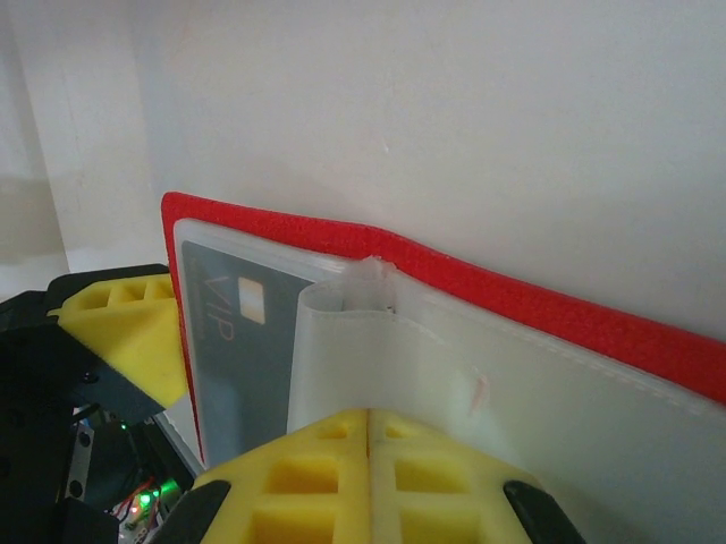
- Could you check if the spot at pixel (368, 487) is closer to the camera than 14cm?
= yes
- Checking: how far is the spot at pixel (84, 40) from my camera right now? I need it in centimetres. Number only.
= 25
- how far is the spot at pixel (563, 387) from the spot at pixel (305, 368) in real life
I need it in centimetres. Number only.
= 5
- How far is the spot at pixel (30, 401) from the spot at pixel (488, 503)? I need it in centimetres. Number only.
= 15
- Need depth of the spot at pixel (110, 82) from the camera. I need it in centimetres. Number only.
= 23
